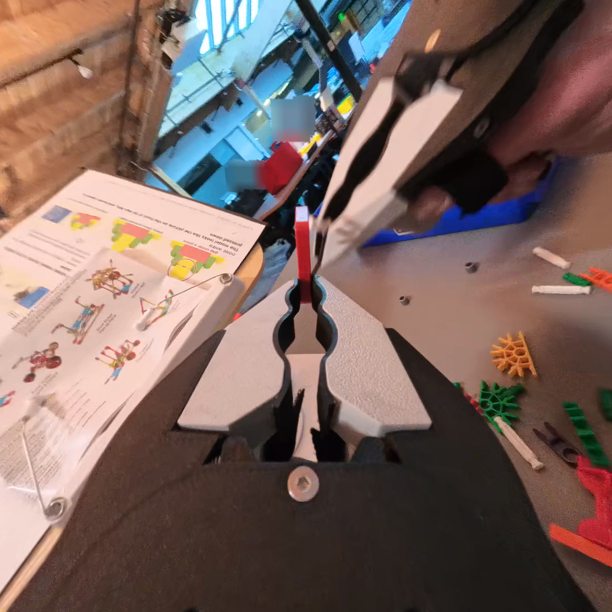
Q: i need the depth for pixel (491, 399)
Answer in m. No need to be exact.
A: Around 0.19 metres.
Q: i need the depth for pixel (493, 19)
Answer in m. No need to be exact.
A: Around 0.09 metres.
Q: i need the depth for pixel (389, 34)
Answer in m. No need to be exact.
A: Around 4.30 metres.
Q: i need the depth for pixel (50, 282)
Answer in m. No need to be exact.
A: Around 0.27 metres.
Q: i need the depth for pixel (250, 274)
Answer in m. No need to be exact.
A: Around 0.27 metres.
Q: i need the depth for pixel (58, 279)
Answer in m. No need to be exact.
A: Around 0.27 metres.
